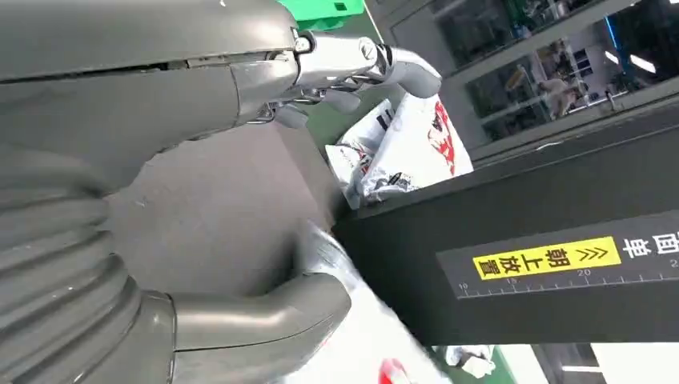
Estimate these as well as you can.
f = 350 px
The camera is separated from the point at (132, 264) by 18 centimetres.
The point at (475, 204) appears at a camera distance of 24 centimetres.
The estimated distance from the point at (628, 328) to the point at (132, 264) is 30 centimetres.
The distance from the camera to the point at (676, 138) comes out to 17 centimetres.
